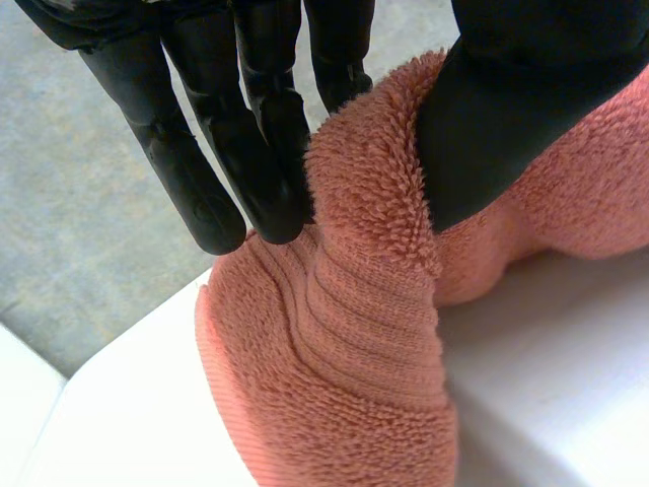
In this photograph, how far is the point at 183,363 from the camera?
42.2 centimetres

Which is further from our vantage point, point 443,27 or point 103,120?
point 443,27

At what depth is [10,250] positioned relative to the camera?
57.7 centimetres

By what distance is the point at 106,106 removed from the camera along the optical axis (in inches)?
22.69

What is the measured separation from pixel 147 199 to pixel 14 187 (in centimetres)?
17.5

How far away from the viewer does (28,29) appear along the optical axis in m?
0.527

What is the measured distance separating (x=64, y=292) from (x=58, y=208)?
0.431 ft

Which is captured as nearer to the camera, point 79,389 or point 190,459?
point 190,459

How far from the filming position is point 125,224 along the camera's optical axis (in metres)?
0.621

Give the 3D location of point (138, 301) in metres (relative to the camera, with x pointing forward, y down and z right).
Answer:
(0.652, 0.090, -0.308)

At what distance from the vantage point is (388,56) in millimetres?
710

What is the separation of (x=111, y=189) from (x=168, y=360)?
0.304m

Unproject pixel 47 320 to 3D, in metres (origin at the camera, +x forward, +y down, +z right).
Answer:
(0.613, 0.114, -0.433)

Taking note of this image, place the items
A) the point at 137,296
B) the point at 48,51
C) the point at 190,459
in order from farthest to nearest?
the point at 137,296, the point at 48,51, the point at 190,459

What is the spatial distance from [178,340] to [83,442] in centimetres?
13.6

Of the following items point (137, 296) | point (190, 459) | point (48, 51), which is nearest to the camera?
point (190, 459)

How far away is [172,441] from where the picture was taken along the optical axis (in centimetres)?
31.6

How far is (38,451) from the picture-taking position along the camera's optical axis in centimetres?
45.9

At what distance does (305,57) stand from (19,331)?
0.624 m

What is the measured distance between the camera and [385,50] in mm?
705

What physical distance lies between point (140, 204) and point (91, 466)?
0.383m

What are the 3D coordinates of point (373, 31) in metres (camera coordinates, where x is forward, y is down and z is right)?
(0.690, -0.375, 0.084)

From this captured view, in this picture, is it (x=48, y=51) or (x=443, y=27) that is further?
(x=443, y=27)
